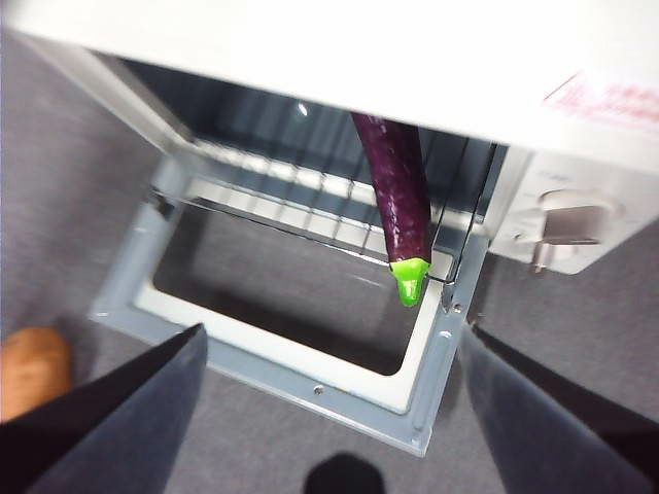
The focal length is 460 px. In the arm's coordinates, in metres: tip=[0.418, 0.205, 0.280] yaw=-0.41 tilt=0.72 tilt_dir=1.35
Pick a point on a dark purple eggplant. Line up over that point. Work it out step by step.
Dark purple eggplant: at (396, 197)
Spot straight below the gripper: (383, 380)
Error right in the picture ≈ 0.016 m
Error up in the picture ≈ 0.106 m
Picture right, in the arm's axes = (cos(yaw), sin(yaw)) = (cos(-0.41), sin(-0.41)) = (0.917, -0.399)
Picture up, in the arm's axes = (-sin(yaw), cos(yaw)) = (0.399, 0.917)
Move = error right · picture right + error up · picture up = 0.016 · (0.917, -0.399) + 0.106 · (0.399, 0.917) = (0.057, 0.091) m
Goal = tip + move = (0.418, 0.205) + (0.057, 0.091) = (0.475, 0.296) m
Length of the move = √(0.057² + 0.091²) = 0.107 m
Lined up to begin with (within 0.02 m)? 0.107 ≥ 0.02, so no
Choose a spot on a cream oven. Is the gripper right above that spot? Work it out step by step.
Cream oven: at (310, 42)
Spot straight below the gripper: (383, 380)
Error right in the picture ≈ -0.022 m
Error up in the picture ≈ 0.149 m
Picture right, in the arm's axes = (cos(yaw), sin(yaw)) = (cos(-0.41), sin(-0.41)) = (0.917, -0.399)
Picture up, in the arm's axes = (-sin(yaw), cos(yaw)) = (0.399, 0.917)
Move = error right · picture right + error up · picture up = -0.022 · (0.917, -0.399) + 0.149 · (0.399, 0.917) = (0.039, 0.145) m
Goal = tip + move = (0.418, 0.205) + (0.039, 0.145) = (0.457, 0.350) m
Length of the move = √(0.039² + 0.145²) = 0.150 m
Lined up (within 0.02 m)? 0.150 ≥ 0.02, so no
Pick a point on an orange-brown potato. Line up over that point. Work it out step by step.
Orange-brown potato: at (31, 372)
Spot straight below the gripper: (383, 380)
Error right in the picture ≈ -0.288 m
Error up in the picture ≈ 0.006 m
Picture right, in the arm's axes = (cos(yaw), sin(yaw)) = (cos(-0.41), sin(-0.41)) = (0.917, -0.399)
Picture up, in the arm's axes = (-sin(yaw), cos(yaw)) = (0.399, 0.917)
Move = error right · picture right + error up · picture up = -0.288 · (0.917, -0.399) + 0.006 · (0.399, 0.917) = (-0.262, 0.120) m
Goal = tip + move = (0.418, 0.205) + (-0.262, 0.120) = (0.156, 0.325) m
Length of the move = √((-0.262)² + 0.120²) = 0.288 m
Lined up to begin with (within 0.02 m)? 0.288 ≥ 0.02, so no
